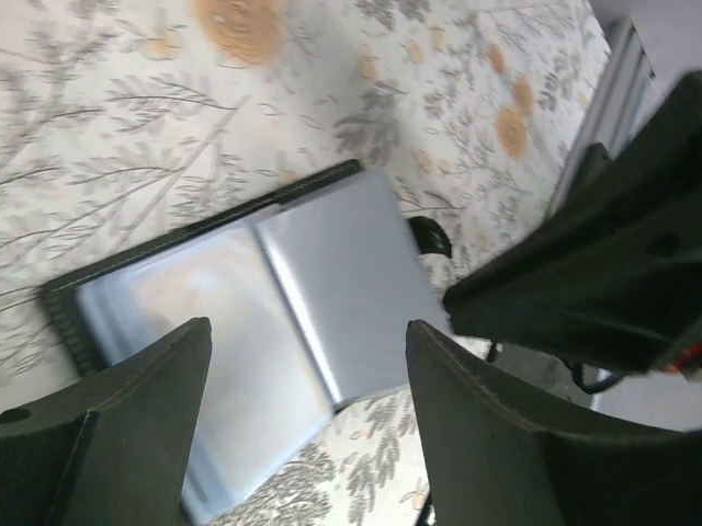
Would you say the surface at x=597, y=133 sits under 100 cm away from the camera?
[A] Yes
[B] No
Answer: A
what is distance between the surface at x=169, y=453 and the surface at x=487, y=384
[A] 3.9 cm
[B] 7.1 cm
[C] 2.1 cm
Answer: B
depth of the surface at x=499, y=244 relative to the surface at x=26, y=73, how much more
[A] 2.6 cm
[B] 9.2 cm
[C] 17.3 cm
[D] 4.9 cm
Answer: C
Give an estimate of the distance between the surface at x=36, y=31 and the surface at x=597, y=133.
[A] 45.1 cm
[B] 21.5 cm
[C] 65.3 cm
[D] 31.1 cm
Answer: A
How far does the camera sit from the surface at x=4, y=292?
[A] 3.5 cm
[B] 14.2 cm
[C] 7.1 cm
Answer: B
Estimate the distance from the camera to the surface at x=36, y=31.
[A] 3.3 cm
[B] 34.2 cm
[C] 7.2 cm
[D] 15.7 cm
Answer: D
